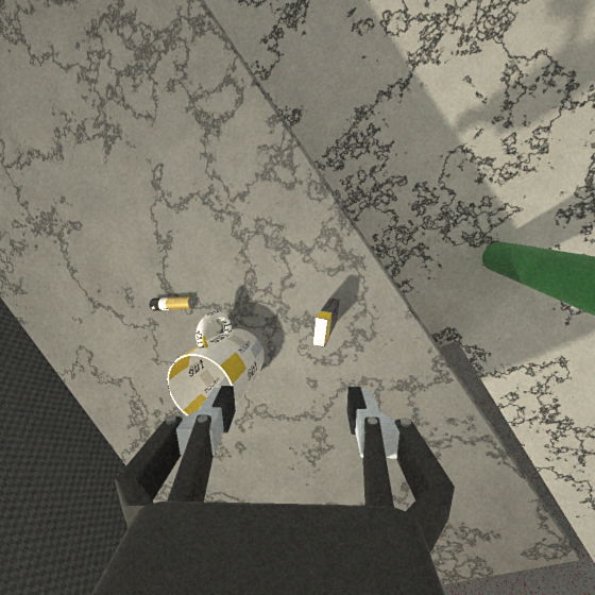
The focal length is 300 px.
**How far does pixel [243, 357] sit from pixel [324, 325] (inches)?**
4.6 inches

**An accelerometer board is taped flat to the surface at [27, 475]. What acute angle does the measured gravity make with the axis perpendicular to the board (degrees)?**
90°

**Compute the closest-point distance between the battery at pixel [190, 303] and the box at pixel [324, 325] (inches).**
7.3 inches

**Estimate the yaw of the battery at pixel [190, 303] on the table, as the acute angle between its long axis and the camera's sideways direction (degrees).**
7°

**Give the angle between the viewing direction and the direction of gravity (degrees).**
21°

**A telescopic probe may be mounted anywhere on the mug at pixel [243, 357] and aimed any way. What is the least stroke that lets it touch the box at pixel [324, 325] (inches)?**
3.7 inches

